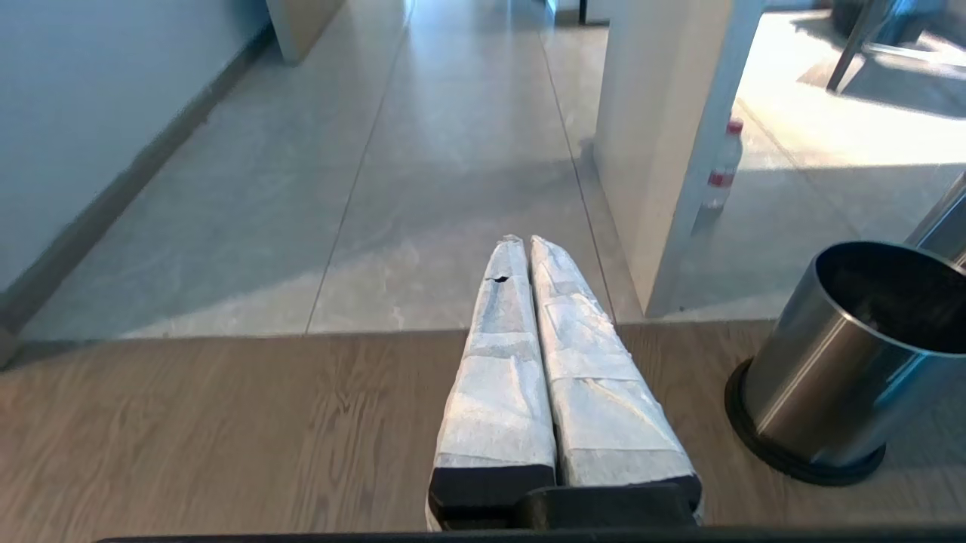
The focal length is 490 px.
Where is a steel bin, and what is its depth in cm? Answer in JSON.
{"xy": [846, 362], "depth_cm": 57.7}
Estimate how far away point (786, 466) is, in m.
0.723
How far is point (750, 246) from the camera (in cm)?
109.4
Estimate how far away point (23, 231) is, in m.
1.018
